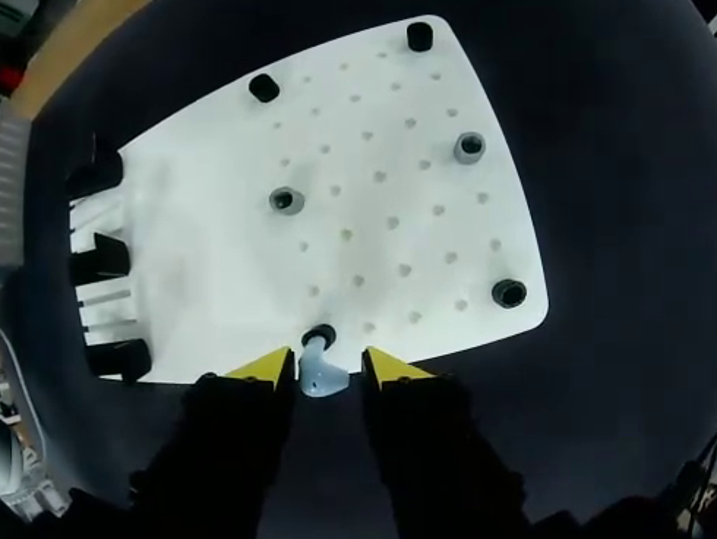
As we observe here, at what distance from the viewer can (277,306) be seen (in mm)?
139

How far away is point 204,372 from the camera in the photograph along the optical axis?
0.488ft

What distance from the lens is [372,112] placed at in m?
0.127

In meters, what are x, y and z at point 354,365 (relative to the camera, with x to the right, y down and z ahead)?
(-0.001, 0.043, 0.134)

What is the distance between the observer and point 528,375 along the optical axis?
125 mm

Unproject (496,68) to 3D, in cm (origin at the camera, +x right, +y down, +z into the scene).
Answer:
(7.2, -9.8, 12.0)

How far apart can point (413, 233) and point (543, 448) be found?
138mm

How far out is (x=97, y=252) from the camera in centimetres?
12.0

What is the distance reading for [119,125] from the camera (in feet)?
0.530

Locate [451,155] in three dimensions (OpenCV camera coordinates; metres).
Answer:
(0.040, -0.048, 0.123)

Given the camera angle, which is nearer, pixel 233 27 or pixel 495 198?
pixel 495 198

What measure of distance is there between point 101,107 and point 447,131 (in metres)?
0.270

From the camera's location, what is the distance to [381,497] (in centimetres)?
14.1

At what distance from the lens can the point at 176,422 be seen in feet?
0.530

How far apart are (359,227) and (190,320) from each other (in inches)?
4.02

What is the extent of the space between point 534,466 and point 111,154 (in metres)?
0.306

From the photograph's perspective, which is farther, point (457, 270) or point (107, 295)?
point (107, 295)

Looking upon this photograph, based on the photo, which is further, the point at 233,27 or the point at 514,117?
the point at 233,27

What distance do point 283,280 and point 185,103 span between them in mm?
129

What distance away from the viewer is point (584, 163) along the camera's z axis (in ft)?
0.378

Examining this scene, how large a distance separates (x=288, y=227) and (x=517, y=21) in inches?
6.75
